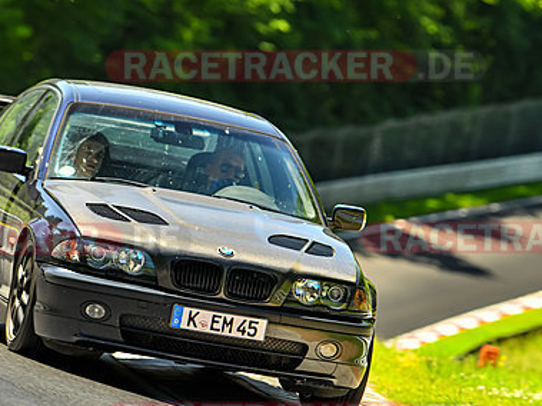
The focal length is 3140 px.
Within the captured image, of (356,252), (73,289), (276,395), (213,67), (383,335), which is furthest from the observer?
(213,67)

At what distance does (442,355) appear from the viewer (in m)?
41.7

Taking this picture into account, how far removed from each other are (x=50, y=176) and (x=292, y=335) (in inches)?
88.3

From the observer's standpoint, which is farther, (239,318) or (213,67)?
(213,67)

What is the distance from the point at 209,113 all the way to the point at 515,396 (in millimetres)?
6882

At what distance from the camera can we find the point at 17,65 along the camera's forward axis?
7212cm

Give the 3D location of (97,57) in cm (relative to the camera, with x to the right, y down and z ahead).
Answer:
(-422, -353, 7662)

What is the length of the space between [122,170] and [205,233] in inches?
76.0

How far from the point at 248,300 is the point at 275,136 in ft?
12.5

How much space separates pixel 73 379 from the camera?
706 inches

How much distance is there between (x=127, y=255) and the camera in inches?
689

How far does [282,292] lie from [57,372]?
4.60 ft

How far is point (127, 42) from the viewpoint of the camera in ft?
254

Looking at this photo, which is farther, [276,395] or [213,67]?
[213,67]

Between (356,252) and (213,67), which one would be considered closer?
(356,252)

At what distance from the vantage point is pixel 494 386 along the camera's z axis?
28.4 m

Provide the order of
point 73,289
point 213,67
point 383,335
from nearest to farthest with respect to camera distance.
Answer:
1. point 73,289
2. point 383,335
3. point 213,67

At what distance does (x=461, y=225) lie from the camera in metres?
76.7

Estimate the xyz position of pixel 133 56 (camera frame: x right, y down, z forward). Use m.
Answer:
(-3.34, -3.57, 76.56)

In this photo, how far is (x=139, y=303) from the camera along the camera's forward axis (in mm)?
17387

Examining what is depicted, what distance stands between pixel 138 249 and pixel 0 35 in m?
52.4

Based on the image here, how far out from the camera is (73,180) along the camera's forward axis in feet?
63.5

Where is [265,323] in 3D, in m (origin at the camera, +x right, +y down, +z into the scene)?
(-0.03, 0.69, 17.82)
